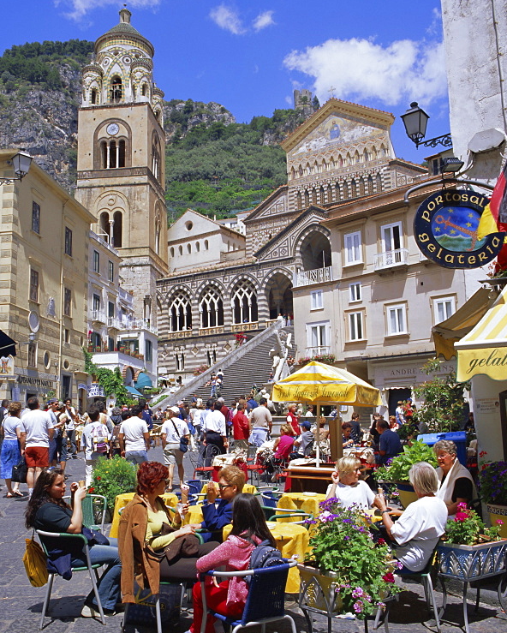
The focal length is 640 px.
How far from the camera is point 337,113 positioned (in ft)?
159

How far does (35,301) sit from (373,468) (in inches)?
757

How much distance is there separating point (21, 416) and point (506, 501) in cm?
882

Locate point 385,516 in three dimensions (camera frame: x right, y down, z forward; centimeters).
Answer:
(99, 149, 473)

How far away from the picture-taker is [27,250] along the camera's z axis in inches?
970

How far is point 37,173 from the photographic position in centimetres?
2501

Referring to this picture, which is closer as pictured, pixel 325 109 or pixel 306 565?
pixel 306 565

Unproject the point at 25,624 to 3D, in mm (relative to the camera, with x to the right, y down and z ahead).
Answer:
(-1733, 2334, 4722)

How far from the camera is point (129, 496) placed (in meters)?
6.97

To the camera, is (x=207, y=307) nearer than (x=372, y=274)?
No

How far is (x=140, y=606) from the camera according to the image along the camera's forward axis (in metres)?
4.78

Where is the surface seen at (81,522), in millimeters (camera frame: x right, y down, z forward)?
(-1307, 1564, 4772)

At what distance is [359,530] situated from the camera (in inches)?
155

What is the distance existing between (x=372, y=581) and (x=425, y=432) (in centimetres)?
1087

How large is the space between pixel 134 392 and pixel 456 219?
27490mm

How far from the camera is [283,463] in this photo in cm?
1242

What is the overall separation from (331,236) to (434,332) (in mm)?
22248

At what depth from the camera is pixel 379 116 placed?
4657 cm

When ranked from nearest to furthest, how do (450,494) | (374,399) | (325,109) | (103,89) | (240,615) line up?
1. (240,615)
2. (450,494)
3. (374,399)
4. (325,109)
5. (103,89)

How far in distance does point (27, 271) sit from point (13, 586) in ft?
67.2

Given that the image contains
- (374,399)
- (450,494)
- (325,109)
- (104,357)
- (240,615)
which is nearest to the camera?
(240,615)

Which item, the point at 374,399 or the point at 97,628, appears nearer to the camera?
the point at 97,628

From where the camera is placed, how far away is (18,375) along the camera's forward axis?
76.5ft
